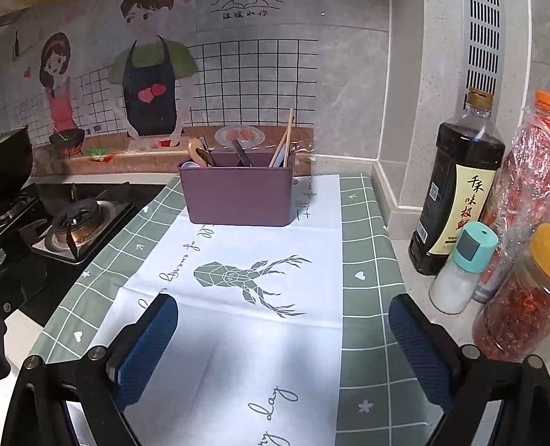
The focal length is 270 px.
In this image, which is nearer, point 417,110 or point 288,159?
point 417,110

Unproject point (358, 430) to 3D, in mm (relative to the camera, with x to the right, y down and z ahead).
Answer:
(73, 187, 176)

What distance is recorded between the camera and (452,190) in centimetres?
26.8

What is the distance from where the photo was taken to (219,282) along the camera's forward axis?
0.354 meters

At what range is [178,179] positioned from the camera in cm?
56.8

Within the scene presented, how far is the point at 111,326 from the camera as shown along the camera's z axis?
28.0cm

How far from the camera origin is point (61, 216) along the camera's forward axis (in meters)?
0.433

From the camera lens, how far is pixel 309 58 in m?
0.459

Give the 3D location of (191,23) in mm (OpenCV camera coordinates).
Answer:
(-186, -432, 438)

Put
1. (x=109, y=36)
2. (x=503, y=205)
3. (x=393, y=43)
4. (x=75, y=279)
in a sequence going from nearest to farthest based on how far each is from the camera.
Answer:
(x=503, y=205) → (x=75, y=279) → (x=393, y=43) → (x=109, y=36)

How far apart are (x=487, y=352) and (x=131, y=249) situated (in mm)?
535

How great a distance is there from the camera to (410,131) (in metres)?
0.340

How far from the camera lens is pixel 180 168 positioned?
0.407m

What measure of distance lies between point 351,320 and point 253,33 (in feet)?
1.780

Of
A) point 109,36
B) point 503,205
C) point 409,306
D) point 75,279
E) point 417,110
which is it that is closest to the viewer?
point 409,306

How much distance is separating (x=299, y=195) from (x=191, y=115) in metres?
0.318

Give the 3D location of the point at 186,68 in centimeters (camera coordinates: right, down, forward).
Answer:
(-20.2, -34.6, 50.1)

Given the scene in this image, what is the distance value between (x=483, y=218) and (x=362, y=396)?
0.262m

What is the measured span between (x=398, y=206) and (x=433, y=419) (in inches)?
12.69

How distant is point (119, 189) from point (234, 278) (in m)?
0.329

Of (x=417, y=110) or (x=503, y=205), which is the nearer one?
(x=503, y=205)

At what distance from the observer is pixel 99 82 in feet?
1.759

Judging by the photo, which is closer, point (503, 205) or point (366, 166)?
point (503, 205)
